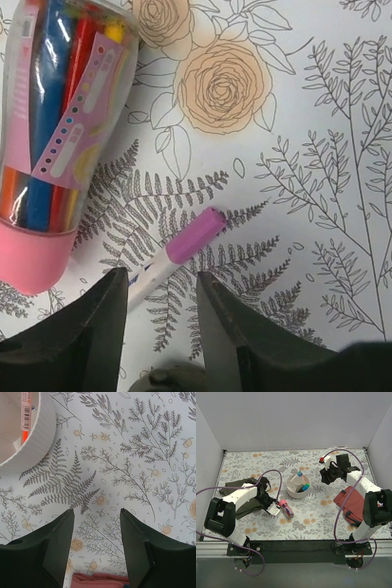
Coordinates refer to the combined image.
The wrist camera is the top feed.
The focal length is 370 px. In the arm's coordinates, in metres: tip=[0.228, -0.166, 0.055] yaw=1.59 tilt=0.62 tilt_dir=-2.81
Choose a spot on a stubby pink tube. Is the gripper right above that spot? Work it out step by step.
Stubby pink tube: pixel (54, 152)
Where the gripper would land: (177, 249)
Gap right in the image ≈ -0.043 m
Gap up in the image ≈ 0.048 m
Image right, in the arm's axes = (cos(yaw), sin(yaw)) = (cos(1.59), sin(1.59)) = (-0.019, 1.000)
Image up, in the arm's axes = (-sin(yaw), cos(yaw)) = (-1.000, -0.019)
Move = gap right × image right + gap up × image up = -0.043 × (-0.019, 1.000) + 0.048 × (-1.000, -0.019) = (-0.047, -0.044) m
New position = tip + move = (0.228, -0.166) + (-0.047, -0.044) = (0.181, -0.210) m
Length of the move = √((-0.047)² + (-0.044)²) = 0.064 m
Lined up (within 0.02 m)? 0.064 ≥ 0.02, so no
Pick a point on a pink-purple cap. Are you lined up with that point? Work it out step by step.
Pink-purple cap: pixel (187, 242)
Where the gripper would land: (177, 249)
Gap right in the image ≈ 0.005 m
Gap up in the image ≈ 0.004 m
Image right, in the arm's axes = (cos(yaw), sin(yaw)) = (cos(1.59), sin(1.59)) = (-0.019, 1.000)
Image up, in the arm's axes = (-sin(yaw), cos(yaw)) = (-1.000, -0.019)
Move = gap right × image right + gap up × image up = 0.005 × (-0.019, 1.000) + 0.004 × (-1.000, -0.019) = (-0.004, 0.005) m
New position = tip + move = (0.228, -0.166) + (-0.004, 0.005) = (0.224, -0.161) m
Length of the move = √((-0.004)² + 0.005²) = 0.006 m
Lined up (within 0.02 m)? 0.006 < 0.02, so yes
